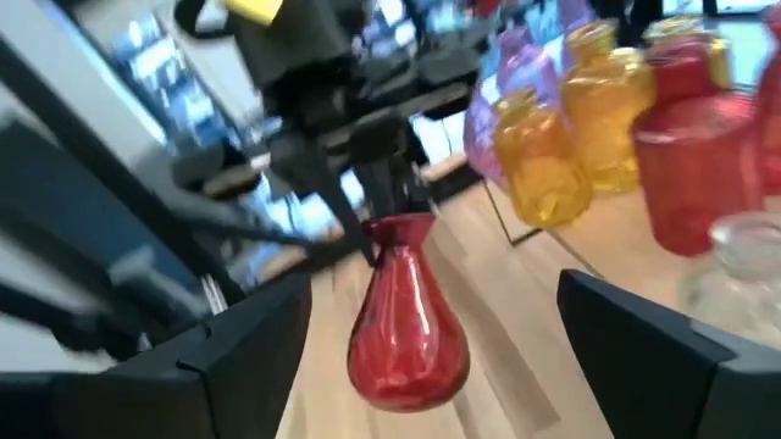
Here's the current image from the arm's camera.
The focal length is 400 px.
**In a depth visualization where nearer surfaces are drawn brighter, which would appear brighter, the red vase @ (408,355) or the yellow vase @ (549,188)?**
The red vase.

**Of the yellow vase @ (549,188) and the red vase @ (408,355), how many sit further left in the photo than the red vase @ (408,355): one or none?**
None.

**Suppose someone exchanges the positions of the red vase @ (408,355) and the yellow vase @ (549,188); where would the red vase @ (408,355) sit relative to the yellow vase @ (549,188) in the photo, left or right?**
Right.

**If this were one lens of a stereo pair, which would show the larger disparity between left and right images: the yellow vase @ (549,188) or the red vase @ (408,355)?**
The red vase.

